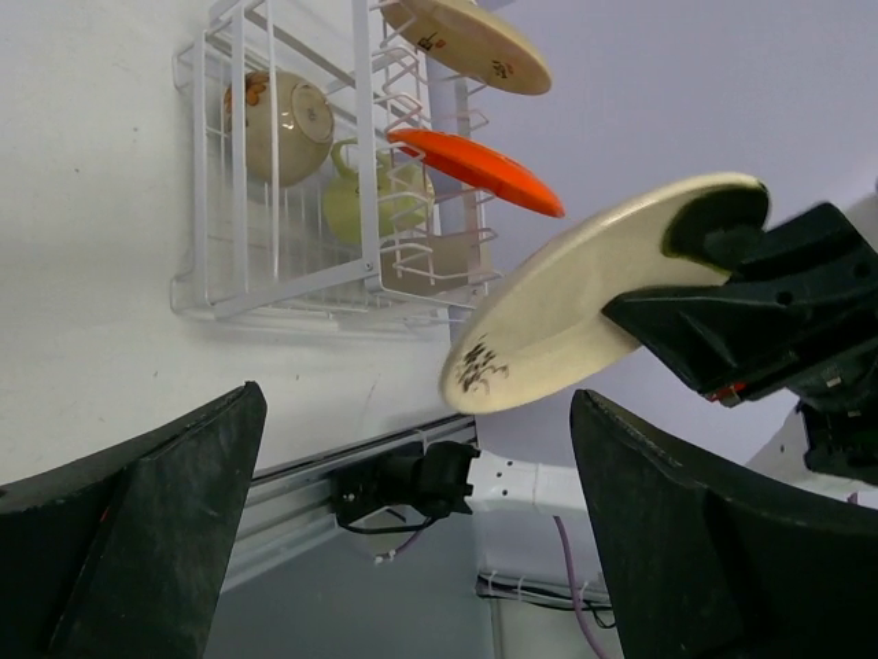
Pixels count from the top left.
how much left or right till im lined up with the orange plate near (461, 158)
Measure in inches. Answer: Something like 0.8 in to the right.
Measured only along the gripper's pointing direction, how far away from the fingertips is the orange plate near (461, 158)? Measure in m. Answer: Still 0.250 m.
